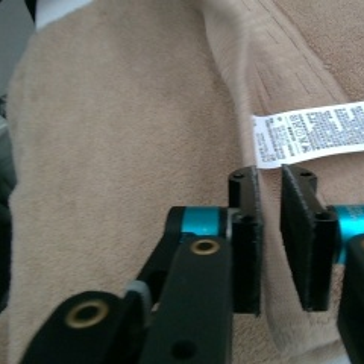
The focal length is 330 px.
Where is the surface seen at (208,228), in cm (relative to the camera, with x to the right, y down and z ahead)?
(0.7, 1.1, 8.1)

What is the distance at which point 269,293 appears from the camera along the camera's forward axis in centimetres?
11.3

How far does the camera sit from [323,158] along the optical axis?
0.153 meters

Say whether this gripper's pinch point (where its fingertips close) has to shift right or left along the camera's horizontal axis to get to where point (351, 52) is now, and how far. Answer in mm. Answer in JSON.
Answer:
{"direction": "right", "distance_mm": 79}

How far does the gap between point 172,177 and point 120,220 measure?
0.037 metres

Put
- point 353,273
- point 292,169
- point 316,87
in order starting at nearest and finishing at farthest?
point 353,273 < point 292,169 < point 316,87

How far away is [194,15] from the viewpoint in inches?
10.56

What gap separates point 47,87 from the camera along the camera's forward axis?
0.297m

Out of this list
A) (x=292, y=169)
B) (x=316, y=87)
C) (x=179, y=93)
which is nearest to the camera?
(x=292, y=169)

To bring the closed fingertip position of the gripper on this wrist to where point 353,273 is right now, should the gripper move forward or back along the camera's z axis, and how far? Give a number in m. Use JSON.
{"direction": "back", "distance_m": 0.048}

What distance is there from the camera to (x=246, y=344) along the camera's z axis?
0.370ft

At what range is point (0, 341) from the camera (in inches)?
7.49

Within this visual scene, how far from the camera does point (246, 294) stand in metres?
0.078

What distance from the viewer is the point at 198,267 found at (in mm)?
63

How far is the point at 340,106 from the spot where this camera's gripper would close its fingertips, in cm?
10.3

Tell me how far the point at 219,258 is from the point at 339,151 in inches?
4.57

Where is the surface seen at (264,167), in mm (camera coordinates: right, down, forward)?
(41, -7, 160)

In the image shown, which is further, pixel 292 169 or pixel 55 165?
pixel 55 165

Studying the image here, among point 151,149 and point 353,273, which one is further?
point 151,149

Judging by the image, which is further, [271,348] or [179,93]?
[179,93]

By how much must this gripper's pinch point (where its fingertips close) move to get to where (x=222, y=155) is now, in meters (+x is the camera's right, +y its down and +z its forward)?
(-0.003, -0.022, 0.080)

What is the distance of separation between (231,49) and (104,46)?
140 mm

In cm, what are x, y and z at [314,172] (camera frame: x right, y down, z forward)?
(6.4, -0.5, 15.2)

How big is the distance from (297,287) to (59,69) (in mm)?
284

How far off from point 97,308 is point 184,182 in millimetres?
133

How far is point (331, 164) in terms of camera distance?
0.151m

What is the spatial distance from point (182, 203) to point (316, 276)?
0.113 meters
